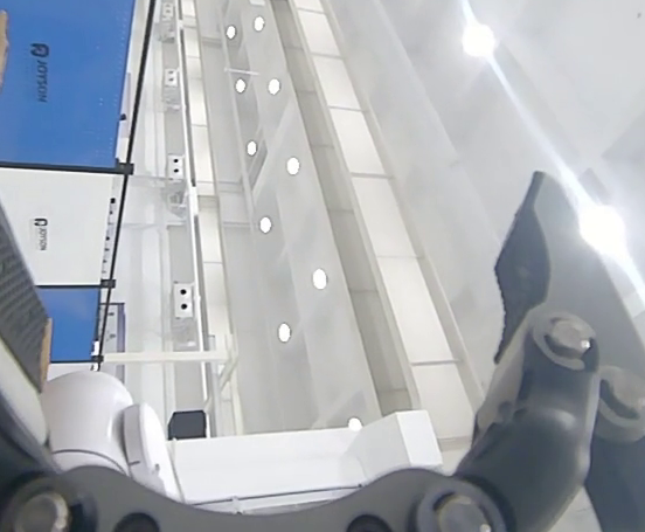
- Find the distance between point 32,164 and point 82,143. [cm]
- 36.0 cm
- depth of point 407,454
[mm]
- 7464 mm
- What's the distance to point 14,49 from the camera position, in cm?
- 243.3 cm
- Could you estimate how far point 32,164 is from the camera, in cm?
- 311.2 cm
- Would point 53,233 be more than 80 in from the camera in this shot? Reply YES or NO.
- YES
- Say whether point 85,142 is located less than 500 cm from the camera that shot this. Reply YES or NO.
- YES
